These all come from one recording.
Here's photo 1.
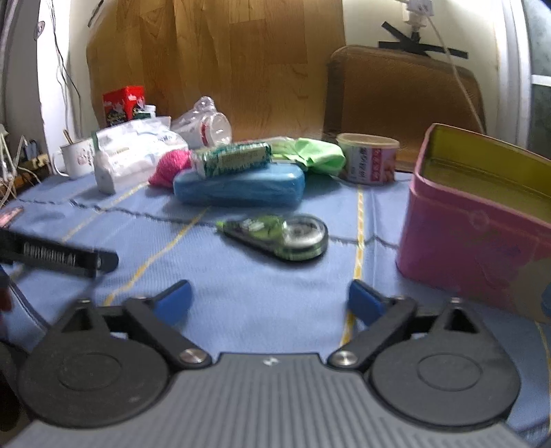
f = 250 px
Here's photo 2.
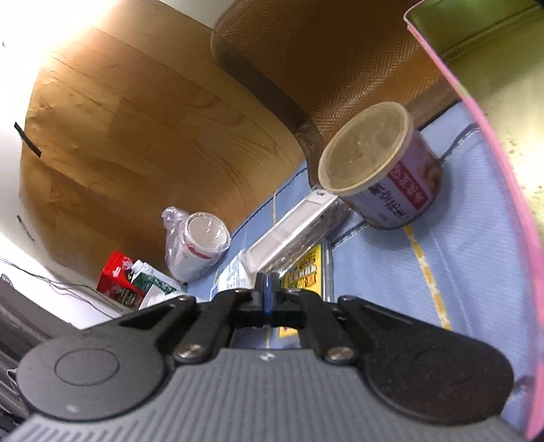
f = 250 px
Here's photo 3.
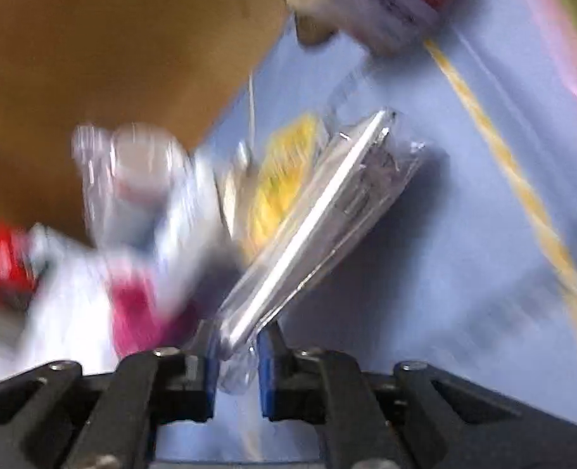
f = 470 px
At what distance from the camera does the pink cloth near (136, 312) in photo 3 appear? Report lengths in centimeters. 28.9 cm.
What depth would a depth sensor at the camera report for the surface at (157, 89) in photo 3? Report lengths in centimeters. It's 49.7 cm away.
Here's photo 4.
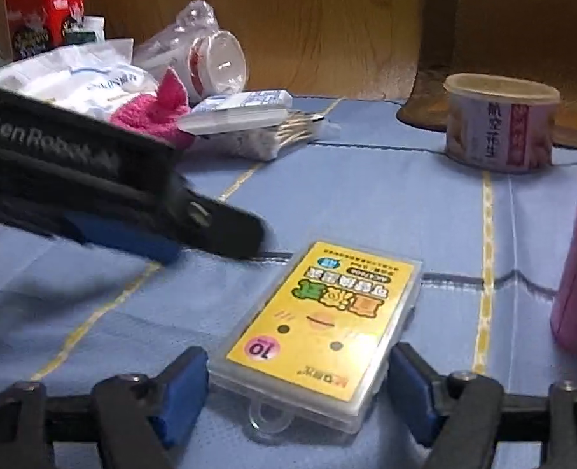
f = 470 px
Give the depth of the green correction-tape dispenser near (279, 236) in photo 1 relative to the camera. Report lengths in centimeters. About 18.8 cm.
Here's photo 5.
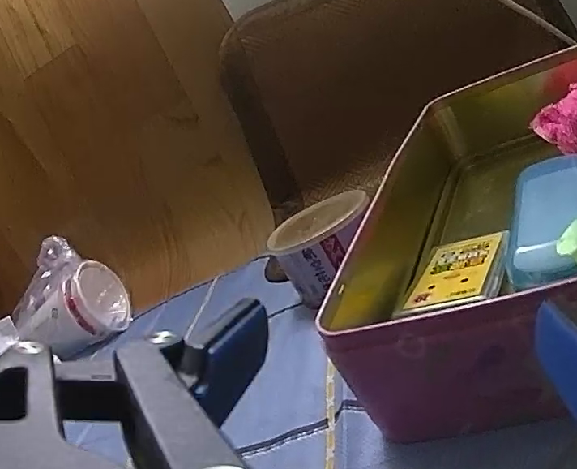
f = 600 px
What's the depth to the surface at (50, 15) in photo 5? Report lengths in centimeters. Maybe 64.6 cm.
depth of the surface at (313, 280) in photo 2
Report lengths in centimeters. Close to 19.8 cm.
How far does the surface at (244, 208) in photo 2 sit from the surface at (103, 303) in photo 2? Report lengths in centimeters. Best guess: 70.8 cm.
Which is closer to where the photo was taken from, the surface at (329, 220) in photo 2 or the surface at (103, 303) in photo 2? Pretty sure it's the surface at (329, 220) in photo 2.
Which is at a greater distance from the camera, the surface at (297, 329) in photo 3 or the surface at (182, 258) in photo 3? It would be the surface at (182, 258) in photo 3.
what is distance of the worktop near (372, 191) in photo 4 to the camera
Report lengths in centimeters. Its depth is about 27.7 cm.
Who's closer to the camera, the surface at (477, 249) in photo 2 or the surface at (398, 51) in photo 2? The surface at (477, 249) in photo 2 is the nearer one.
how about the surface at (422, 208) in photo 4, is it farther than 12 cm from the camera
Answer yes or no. yes
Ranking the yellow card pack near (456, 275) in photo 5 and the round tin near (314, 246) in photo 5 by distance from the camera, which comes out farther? My answer is the round tin.
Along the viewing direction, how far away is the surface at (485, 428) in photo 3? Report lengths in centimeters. It's about 6.6 cm away.
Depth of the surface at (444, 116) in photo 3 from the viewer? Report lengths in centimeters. Looks like 17.1 cm.
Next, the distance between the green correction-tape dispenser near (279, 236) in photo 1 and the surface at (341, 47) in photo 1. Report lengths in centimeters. ~48.9 cm
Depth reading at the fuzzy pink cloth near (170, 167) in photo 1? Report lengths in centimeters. 30.4 cm from the camera.
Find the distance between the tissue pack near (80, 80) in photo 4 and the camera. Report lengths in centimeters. Around 37.9 cm.
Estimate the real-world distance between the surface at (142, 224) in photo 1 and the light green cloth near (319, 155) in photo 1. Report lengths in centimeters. 20.5 cm
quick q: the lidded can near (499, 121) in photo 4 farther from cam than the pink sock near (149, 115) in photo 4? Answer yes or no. no
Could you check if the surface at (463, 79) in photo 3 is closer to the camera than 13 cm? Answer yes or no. no
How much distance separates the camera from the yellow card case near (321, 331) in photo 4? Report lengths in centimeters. It's roughly 14.4 cm from the lens.
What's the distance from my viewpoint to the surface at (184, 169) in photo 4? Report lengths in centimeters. 33.3 cm or so.
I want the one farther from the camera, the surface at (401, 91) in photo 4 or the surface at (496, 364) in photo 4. The surface at (401, 91) in photo 4 is farther.
